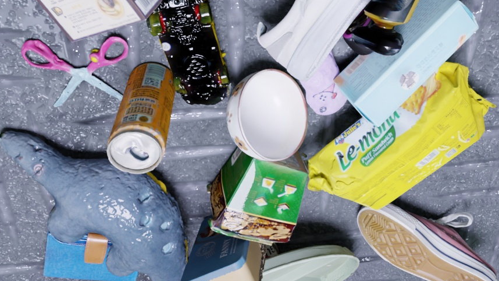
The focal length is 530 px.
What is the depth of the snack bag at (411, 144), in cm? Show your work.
Endpoints: (308, 188), (468, 75)
Actual size ≈ 26.1 cm
Size in the image = √((468 - 308)² + (188 - 75)²) = 196 px
Distance from the camera = focal length · actual size / size in the image = 530 · 26.1 / 196 = 70.6 cm
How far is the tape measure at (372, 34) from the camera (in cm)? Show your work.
Endpoints: (349, 25), (396, 53)
Actual size ≈ 6.6 cm
Size in the image = √((396 - 349)² + (53 - 25)²) = 55 px
Distance from the camera = focal length · actual size / size in the image = 530 · 6.6 / 55 = 63.6 cm
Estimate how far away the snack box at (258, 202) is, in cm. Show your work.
Endpoints: (208, 188), (305, 188)
Actual size ≈ 13.1 cm
Size in the image = 305 - 208 = 97 px
Distance from the camera = focal length · actual size / size in the image = 530 · 13.1 / 97 = 71.6 cm
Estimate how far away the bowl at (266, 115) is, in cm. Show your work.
Endpoints: (266, 69), (266, 161)
Actual size ≈ 11.6 cm
Size in the image = 161 - 69 = 92 px
Distance from the camera = focal length · actual size / size in the image = 530 · 11.6 / 92 = 66.8 cm
